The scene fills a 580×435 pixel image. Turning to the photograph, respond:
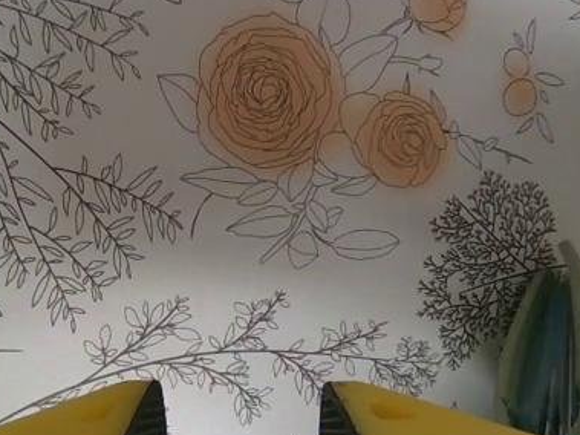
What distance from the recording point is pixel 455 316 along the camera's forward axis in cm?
18.1

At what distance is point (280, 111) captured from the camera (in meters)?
0.153

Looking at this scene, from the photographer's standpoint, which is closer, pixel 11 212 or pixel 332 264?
pixel 11 212

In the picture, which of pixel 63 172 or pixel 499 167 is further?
pixel 499 167

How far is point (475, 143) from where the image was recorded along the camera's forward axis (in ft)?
0.585

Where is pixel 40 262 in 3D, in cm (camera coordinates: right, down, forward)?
(-5.7, 1.0, 13.2)

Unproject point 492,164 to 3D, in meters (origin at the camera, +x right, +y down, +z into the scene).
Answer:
(0.059, -0.016, 0.182)

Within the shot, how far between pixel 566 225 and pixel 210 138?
0.392ft

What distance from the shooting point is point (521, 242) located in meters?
0.189

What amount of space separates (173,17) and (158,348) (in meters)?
0.080

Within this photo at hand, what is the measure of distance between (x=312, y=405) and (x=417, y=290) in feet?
0.143

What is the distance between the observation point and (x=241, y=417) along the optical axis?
157mm

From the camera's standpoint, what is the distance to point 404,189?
0.558 feet

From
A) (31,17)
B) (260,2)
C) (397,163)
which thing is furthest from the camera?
(397,163)

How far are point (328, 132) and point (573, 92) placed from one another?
8.6 cm

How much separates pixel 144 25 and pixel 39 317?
0.238ft

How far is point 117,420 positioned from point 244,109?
3.59 inches

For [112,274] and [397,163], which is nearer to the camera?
[112,274]

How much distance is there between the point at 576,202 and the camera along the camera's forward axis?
196 mm

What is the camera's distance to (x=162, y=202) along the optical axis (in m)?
0.143

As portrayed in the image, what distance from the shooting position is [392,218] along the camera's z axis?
0.169m

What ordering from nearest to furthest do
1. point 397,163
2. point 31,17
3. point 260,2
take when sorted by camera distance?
1. point 31,17
2. point 260,2
3. point 397,163

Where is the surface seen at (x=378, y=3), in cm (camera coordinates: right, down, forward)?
(2.4, -5.8, 16.1)
